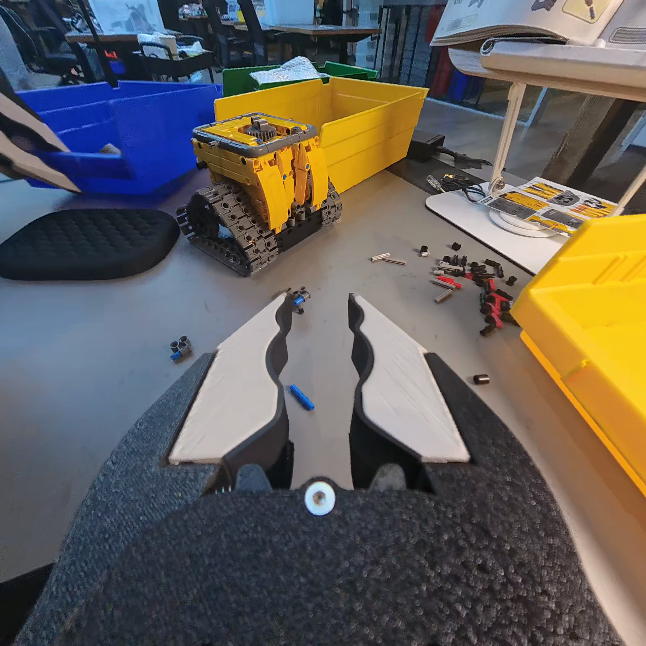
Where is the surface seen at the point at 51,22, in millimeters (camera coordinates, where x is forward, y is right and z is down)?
(2035, -2035, -2259)

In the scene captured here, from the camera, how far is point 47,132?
0.340 m

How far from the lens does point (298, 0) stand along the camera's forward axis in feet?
9.647

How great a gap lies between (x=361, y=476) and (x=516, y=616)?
0.137 metres

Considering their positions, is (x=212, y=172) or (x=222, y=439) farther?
(x=212, y=172)

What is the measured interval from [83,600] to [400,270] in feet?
0.995

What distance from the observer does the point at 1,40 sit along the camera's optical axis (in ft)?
9.476

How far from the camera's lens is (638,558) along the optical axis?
14.0 cm

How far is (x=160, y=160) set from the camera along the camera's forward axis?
38.1cm

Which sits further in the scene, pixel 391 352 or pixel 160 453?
pixel 391 352

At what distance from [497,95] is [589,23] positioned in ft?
17.715

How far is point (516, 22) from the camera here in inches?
9.39

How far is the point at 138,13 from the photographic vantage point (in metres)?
1.881

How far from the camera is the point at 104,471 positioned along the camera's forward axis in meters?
0.060

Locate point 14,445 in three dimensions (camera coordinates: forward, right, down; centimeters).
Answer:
(17.9, -20.4, 8.1)

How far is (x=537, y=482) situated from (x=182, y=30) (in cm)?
694.0

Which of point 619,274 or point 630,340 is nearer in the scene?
point 619,274

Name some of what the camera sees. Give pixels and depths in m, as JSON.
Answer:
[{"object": "grey table", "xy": [87, 349], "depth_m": 0.230}, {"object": "yellow bin", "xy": [367, 133], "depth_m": 0.387}, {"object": "yellow tracked model", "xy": [258, 181], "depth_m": 0.235}, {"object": "small grey-and-blue connector", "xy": [299, 297], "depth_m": 0.239}, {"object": "blue pin", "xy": [301, 396], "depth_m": 0.195}, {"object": "blue bin", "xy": [140, 122], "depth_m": 0.340}]
